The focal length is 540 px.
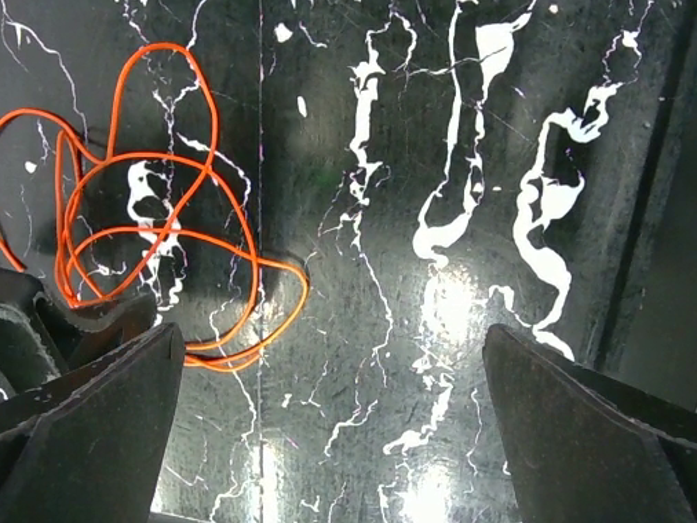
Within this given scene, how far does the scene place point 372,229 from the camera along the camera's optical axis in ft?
0.747

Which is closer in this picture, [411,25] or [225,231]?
[411,25]

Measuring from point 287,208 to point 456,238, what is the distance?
7.2cm

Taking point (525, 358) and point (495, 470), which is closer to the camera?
point (525, 358)

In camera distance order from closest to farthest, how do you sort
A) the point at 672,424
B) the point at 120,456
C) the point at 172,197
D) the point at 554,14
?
the point at 672,424, the point at 120,456, the point at 554,14, the point at 172,197

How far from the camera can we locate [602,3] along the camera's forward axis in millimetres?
187

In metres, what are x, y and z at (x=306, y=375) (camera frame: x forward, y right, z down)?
(0.257, -0.020, 0.054)

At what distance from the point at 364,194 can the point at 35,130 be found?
154 mm

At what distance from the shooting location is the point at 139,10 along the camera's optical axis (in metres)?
0.216

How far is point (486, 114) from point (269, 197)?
95 millimetres

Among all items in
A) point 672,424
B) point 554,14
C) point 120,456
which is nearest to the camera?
point 672,424

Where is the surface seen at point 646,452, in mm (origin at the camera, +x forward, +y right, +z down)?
(72, 40, 26)

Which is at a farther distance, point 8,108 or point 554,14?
point 8,108

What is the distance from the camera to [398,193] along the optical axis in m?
0.221

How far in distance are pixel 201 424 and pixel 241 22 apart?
19.5cm

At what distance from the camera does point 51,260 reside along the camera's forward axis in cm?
26.3

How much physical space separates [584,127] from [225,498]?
25.5 cm

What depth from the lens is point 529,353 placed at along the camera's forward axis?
0.118 metres

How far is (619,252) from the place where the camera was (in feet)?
0.696

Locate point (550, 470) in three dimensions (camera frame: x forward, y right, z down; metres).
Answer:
(0.104, 0.039, 0.041)

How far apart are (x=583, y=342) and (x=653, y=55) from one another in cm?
11.2

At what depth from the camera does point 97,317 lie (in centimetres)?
18.8

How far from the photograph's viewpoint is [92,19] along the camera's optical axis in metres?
0.221
